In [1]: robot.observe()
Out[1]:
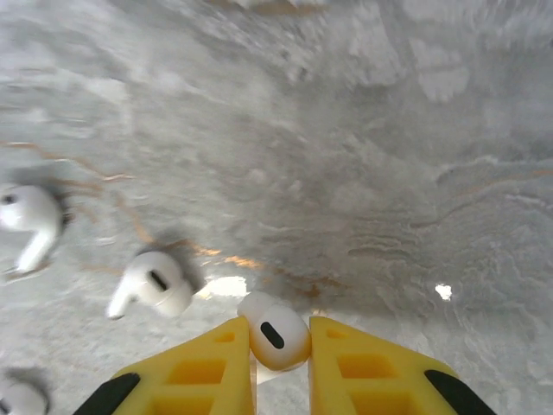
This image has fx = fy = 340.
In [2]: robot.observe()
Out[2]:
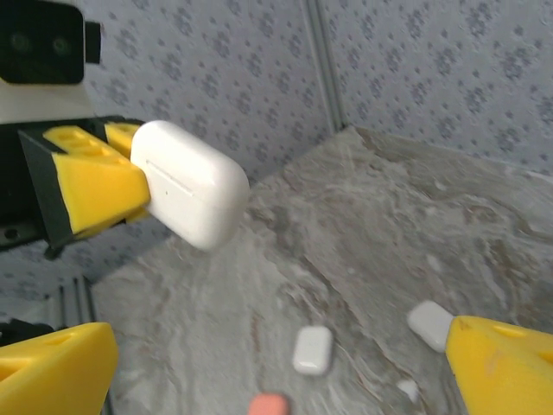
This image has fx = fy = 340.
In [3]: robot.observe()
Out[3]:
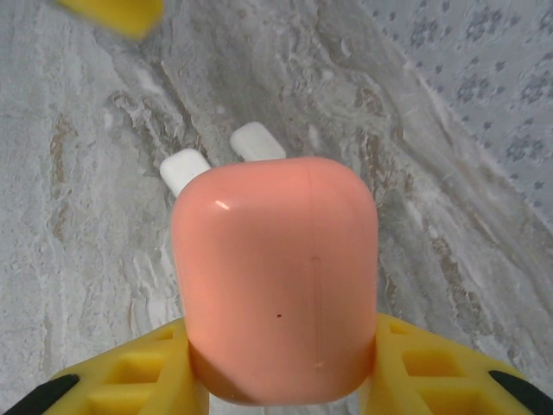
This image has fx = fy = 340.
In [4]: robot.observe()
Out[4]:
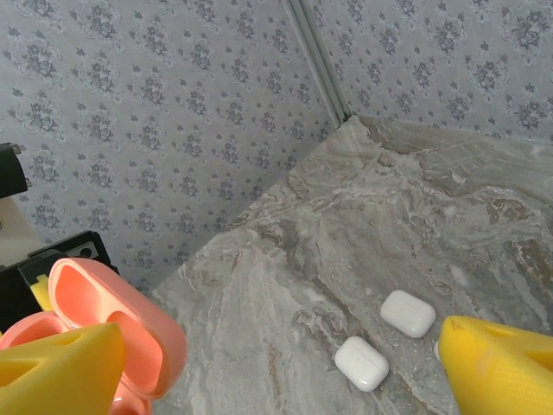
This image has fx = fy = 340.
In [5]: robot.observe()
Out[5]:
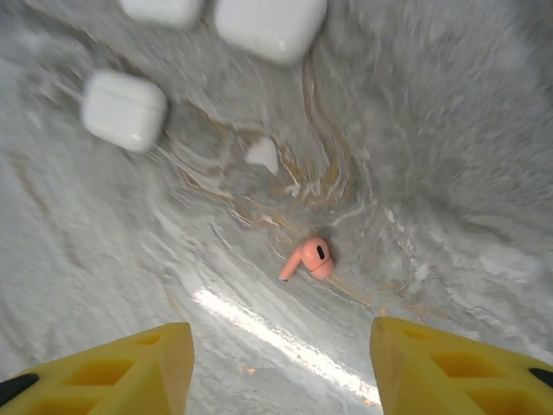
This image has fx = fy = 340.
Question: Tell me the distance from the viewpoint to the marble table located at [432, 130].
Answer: Roughly 163mm.

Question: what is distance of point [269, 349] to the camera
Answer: It's about 195mm away.

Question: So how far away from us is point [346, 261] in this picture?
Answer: Its depth is about 179mm.

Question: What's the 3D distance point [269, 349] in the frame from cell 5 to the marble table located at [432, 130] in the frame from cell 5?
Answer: About 148mm apart.

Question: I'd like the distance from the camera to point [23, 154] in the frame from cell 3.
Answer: 290mm.

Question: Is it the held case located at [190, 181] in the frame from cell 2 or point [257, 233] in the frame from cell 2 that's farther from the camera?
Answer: It would be point [257, 233] in the frame from cell 2.

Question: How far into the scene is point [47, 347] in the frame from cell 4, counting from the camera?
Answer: The depth is 76mm.

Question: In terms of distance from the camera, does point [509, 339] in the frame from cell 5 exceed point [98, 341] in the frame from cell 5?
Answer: no

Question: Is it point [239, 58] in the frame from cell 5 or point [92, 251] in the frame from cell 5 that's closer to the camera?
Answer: Point [239, 58] in the frame from cell 5, it seems.

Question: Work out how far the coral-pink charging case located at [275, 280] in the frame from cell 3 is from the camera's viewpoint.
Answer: It's 69mm away.

